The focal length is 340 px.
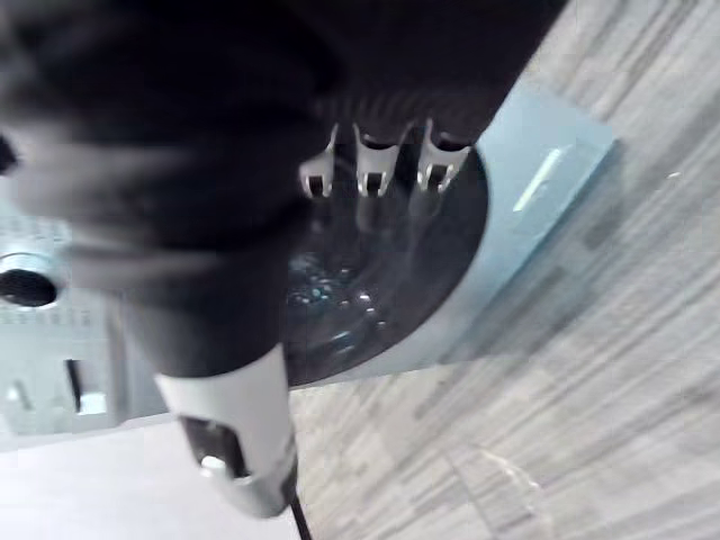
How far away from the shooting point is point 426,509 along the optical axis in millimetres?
864

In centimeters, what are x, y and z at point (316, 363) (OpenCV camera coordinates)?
(-5.3, 12.8, 53.5)

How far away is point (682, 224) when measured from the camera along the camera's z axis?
0.461m

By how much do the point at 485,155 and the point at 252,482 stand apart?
18.38 inches

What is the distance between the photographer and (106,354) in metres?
0.362

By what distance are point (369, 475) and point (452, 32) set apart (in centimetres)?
119.9

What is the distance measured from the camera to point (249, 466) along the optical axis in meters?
0.068

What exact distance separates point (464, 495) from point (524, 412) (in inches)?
10.94

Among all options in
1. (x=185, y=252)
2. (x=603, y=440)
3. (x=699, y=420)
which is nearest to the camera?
(x=185, y=252)

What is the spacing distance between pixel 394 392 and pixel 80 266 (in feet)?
3.207

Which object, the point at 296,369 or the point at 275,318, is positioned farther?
the point at 296,369

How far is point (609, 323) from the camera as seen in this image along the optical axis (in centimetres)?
53.4

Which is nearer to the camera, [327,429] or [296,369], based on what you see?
[296,369]

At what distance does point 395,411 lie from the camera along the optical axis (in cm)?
95.8

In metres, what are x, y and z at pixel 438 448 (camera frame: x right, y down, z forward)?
(0.215, 0.405, 0.830)

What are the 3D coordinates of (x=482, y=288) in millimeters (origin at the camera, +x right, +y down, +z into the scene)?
(260, 11, 669)

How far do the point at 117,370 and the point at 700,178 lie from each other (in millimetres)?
774

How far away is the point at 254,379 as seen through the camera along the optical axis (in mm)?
61

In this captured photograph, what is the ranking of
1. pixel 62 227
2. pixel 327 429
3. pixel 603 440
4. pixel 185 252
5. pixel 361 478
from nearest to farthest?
pixel 185 252
pixel 62 227
pixel 603 440
pixel 361 478
pixel 327 429

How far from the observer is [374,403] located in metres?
1.039

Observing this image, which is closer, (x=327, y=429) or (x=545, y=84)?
(x=545, y=84)

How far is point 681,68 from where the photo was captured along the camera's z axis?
0.455 meters
